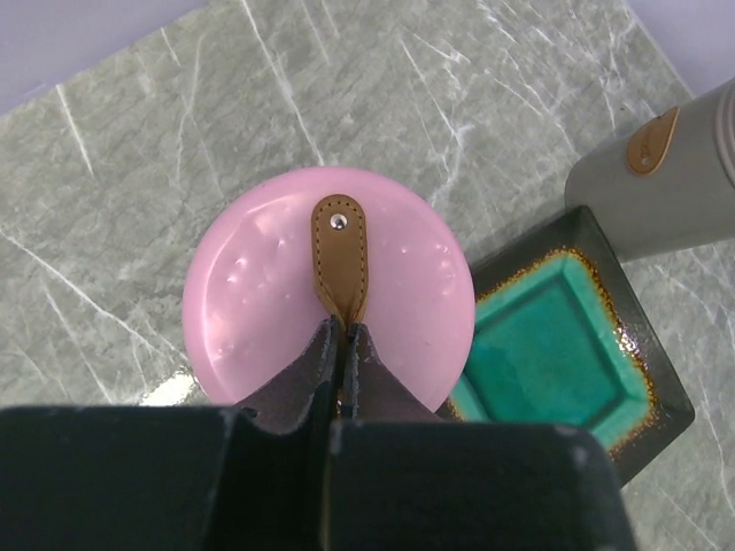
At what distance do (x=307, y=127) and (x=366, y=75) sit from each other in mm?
70

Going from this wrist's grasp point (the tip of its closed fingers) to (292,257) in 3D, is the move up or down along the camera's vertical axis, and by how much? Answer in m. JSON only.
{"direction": "up", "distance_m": 0.025}

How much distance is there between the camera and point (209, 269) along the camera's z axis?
0.151 meters

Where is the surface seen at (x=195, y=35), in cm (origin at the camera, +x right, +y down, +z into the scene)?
(-12.5, -17.9, 32.8)

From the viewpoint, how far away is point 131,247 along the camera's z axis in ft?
0.976

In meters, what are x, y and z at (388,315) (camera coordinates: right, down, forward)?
(0.008, 0.013, 0.162)

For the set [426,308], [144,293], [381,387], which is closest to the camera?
[381,387]

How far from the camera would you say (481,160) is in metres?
0.381

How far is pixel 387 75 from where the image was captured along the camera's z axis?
36.7 cm

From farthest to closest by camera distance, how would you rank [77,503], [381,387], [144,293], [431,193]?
1. [431,193]
2. [144,293]
3. [381,387]
4. [77,503]

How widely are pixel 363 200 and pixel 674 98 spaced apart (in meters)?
0.461

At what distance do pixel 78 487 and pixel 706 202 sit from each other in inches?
14.21

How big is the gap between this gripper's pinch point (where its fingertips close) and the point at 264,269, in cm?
3.6

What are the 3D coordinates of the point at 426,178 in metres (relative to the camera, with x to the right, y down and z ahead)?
(0.049, -0.081, 0.364)

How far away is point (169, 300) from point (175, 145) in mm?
109

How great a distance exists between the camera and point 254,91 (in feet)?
1.098

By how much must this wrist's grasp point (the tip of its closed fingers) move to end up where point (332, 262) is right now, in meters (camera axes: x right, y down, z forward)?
(-0.006, -0.023, 0.004)

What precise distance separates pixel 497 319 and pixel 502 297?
1.7 centimetres

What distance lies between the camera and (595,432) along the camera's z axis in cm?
36.2

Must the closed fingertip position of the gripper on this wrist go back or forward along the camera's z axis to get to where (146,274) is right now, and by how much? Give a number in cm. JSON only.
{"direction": "forward", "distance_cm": 14.9}

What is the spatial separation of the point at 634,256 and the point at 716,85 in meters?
0.253

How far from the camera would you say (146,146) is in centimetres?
30.8

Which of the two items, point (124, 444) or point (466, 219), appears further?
point (466, 219)

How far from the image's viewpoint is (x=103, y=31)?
0.293 meters

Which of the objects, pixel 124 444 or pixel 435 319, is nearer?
pixel 124 444

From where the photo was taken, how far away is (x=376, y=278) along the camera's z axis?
0.524 ft

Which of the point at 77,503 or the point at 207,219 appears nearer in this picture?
the point at 77,503
